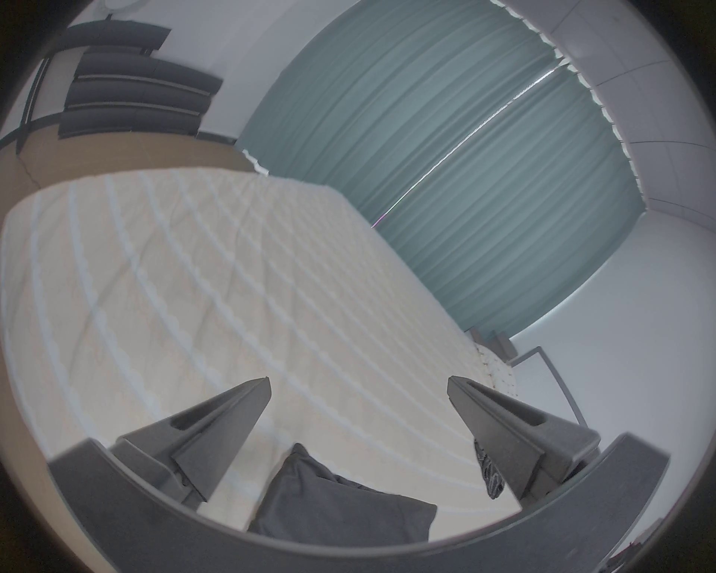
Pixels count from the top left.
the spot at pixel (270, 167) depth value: 1.525 m
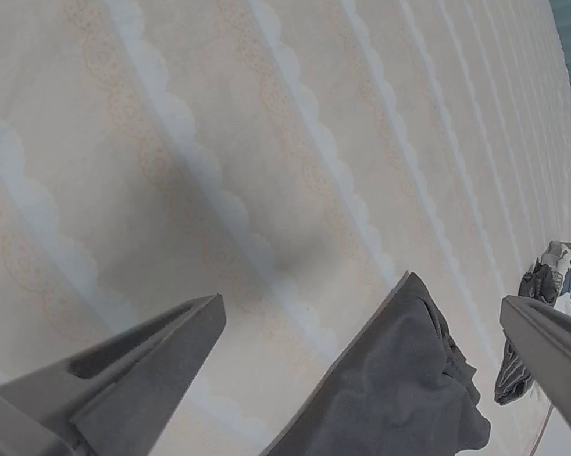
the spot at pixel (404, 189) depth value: 0.238 m
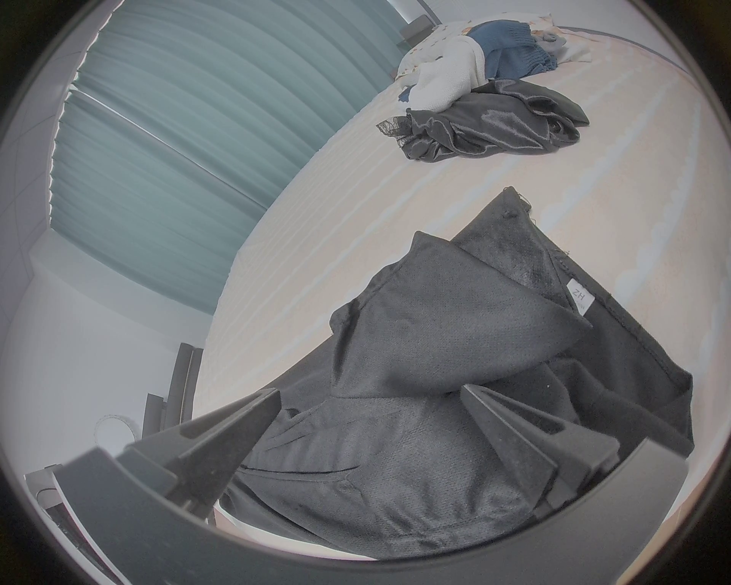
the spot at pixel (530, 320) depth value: 0.090 m
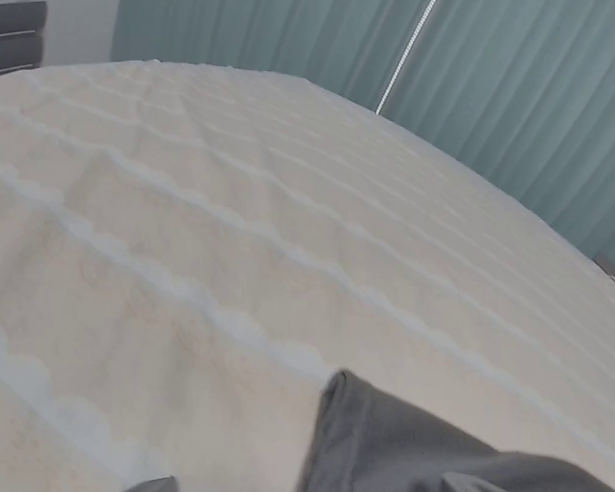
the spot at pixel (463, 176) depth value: 0.845 m
